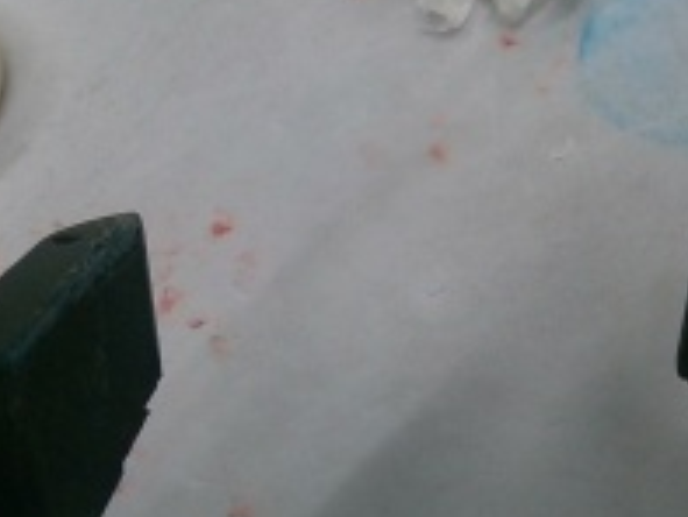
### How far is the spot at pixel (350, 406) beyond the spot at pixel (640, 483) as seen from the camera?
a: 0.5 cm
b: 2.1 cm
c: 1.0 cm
b

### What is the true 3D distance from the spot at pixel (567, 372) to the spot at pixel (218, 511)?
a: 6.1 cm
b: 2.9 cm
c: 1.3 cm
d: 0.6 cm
a

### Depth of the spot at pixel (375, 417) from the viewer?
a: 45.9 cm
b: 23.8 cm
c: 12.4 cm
c

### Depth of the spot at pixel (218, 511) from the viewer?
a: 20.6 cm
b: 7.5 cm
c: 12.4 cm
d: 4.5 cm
c

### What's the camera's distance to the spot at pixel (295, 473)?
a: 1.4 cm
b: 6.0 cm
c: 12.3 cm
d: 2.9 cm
c

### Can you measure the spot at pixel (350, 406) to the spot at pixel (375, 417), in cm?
0.5 cm.

